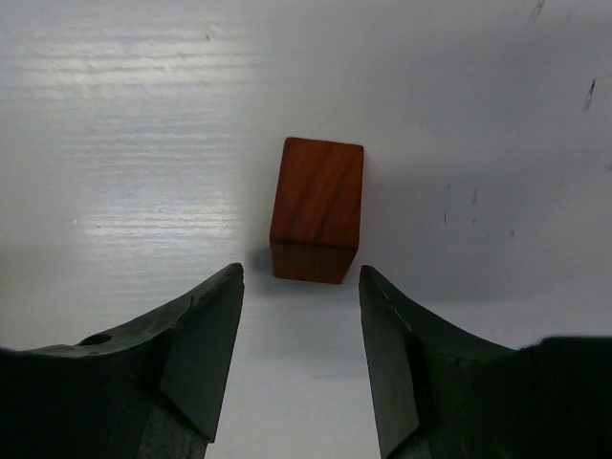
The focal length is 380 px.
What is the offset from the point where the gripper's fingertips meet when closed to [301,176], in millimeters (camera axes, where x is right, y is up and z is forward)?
(1, 36, -19)

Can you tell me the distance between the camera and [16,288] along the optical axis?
0.166m

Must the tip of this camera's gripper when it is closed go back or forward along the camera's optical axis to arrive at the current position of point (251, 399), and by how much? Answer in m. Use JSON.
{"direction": "forward", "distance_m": 0.036}

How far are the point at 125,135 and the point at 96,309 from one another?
8.2cm

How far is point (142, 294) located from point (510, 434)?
157mm

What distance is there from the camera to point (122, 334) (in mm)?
81

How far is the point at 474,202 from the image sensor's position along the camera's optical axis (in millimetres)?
147

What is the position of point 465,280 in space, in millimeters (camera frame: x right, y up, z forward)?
(64, -23, 159)

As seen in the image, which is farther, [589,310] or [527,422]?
[589,310]

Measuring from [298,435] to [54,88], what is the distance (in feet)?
0.622

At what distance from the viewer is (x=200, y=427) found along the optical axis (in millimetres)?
99

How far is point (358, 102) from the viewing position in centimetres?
13.4

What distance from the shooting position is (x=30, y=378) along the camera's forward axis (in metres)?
0.045

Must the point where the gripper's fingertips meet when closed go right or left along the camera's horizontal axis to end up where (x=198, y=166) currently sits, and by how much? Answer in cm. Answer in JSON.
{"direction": "left", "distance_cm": 3.9}

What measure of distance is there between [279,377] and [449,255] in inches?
3.83

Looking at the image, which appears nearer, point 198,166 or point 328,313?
point 198,166

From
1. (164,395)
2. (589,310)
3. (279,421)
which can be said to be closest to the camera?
(164,395)

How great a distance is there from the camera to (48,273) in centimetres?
16.3

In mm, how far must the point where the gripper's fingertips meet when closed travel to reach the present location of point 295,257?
17

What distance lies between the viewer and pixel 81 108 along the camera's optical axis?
0.450 ft

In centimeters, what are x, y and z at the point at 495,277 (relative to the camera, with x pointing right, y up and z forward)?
(7.7, -2.1, 15.8)

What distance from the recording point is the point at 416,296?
16.2 centimetres

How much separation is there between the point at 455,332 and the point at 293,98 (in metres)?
0.095

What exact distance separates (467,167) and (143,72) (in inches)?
4.85

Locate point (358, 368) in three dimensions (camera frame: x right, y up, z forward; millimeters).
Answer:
(21, -66, 177)

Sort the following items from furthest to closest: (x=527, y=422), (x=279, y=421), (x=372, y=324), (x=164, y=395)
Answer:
(x=279, y=421) → (x=372, y=324) → (x=164, y=395) → (x=527, y=422)
